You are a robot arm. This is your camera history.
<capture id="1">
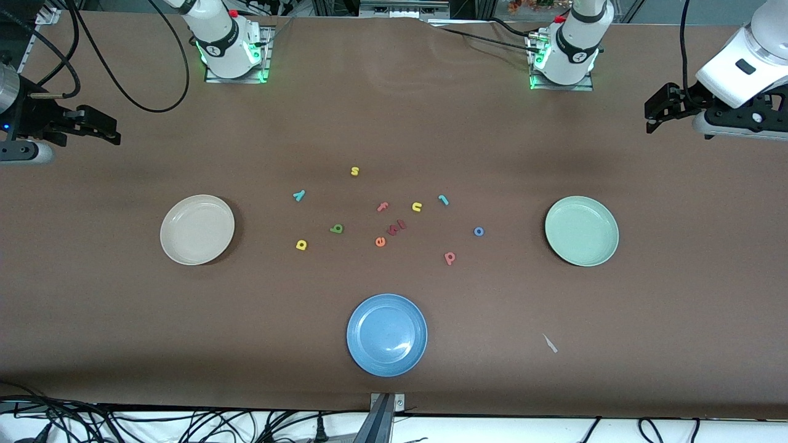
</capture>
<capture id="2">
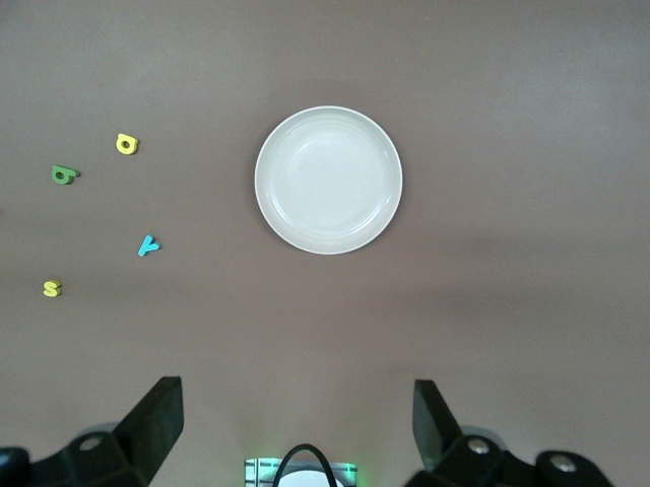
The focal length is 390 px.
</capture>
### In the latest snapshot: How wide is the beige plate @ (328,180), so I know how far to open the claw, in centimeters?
19.9 cm.

